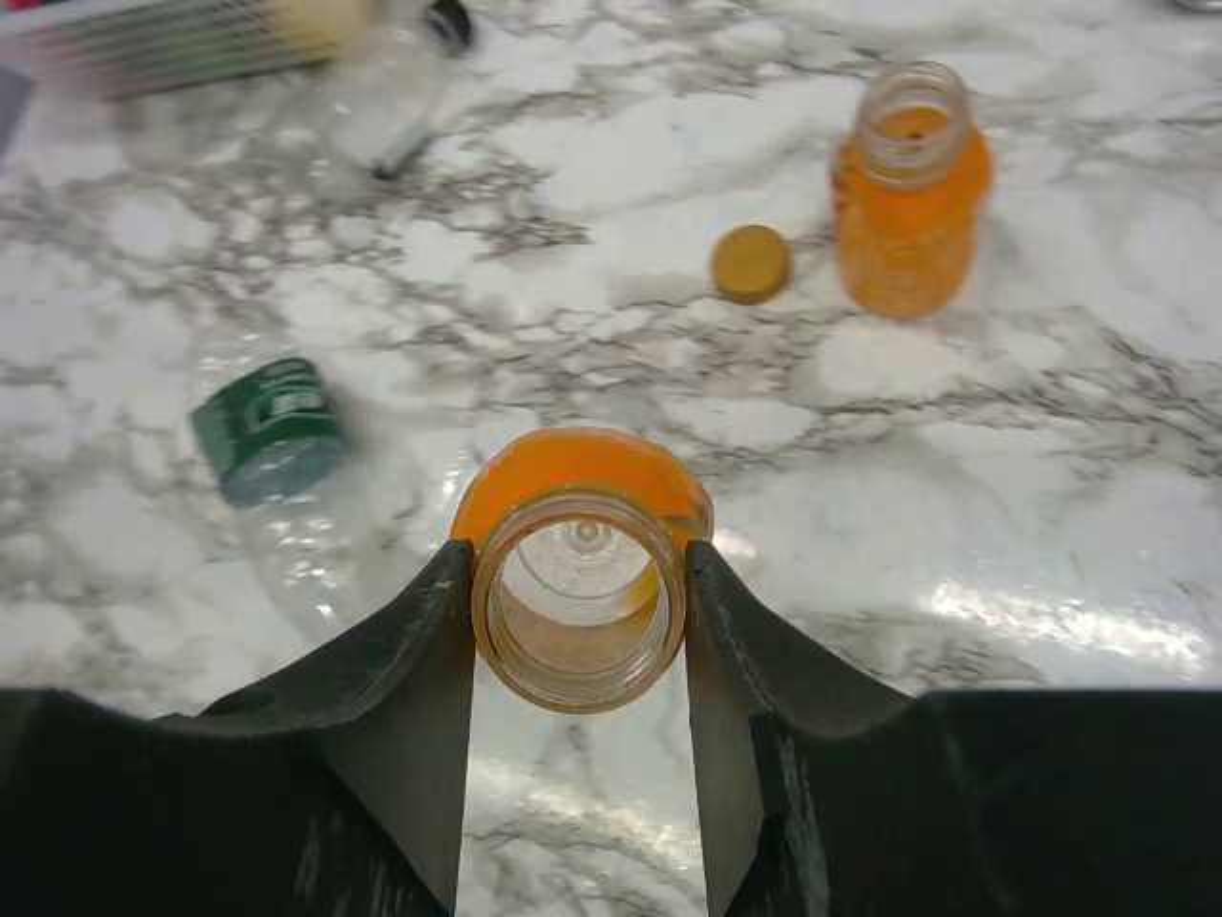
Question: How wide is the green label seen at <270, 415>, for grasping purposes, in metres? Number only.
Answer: 0.069

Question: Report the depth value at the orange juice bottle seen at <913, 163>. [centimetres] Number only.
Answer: 26.6

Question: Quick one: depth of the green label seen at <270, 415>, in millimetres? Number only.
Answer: 395

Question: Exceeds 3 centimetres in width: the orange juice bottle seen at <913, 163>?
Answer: yes

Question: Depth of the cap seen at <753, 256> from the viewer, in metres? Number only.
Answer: 0.376

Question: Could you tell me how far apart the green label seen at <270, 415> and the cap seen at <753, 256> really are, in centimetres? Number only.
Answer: 26.5

